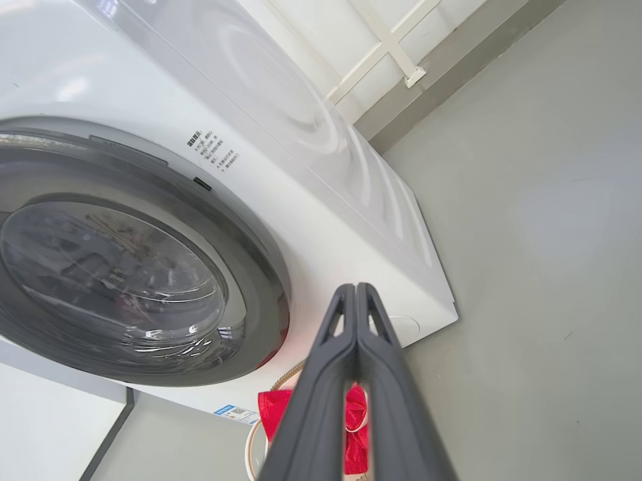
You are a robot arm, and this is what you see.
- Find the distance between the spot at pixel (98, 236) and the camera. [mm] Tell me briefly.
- Estimated at 464 millimeters.
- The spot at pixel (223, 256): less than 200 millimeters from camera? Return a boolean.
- false
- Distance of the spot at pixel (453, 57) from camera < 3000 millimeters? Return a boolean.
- true
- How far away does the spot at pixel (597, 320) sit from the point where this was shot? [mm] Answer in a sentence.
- I'd estimate 426 millimeters.
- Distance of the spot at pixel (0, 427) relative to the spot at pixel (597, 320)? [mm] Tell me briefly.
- ~2397 millimeters
